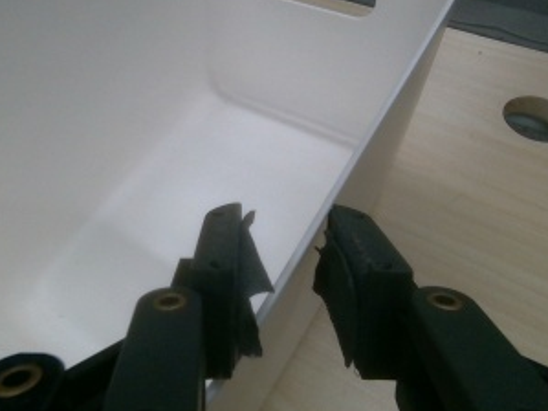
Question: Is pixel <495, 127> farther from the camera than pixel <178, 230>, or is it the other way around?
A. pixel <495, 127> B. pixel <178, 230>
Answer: A.

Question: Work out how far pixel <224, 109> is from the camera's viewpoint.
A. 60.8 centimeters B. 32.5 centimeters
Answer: B.

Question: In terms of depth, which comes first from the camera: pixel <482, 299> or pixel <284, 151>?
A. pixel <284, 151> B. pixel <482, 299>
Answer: B.

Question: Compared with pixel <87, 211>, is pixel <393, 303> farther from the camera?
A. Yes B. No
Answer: B.

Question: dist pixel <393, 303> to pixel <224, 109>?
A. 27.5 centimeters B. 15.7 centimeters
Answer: A.

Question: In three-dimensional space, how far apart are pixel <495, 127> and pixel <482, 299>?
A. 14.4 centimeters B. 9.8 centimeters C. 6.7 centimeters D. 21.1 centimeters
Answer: A.

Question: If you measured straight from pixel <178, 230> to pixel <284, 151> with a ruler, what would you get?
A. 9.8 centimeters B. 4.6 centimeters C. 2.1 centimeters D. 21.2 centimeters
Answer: A.

